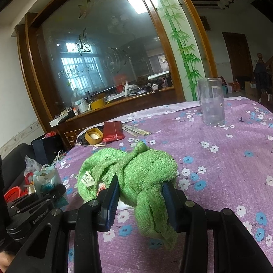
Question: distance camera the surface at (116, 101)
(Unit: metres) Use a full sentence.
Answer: The camera is separated from the surface at (116, 101) by 0.864 m.

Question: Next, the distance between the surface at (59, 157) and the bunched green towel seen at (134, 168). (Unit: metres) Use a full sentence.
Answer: distance from the surface at (59, 157) to the bunched green towel seen at (134, 168) is roughly 1.235 m

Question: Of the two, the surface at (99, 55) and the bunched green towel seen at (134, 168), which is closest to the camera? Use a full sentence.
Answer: Out of the surface at (99, 55) and the bunched green towel seen at (134, 168), closest to the camera is the bunched green towel seen at (134, 168).

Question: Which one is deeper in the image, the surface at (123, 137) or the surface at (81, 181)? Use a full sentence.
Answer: Measured from the camera, the farther of the surface at (81, 181) and the surface at (123, 137) is the surface at (123, 137).

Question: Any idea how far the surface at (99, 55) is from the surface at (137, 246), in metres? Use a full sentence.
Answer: The distance of the surface at (99, 55) from the surface at (137, 246) is about 1.147 m.

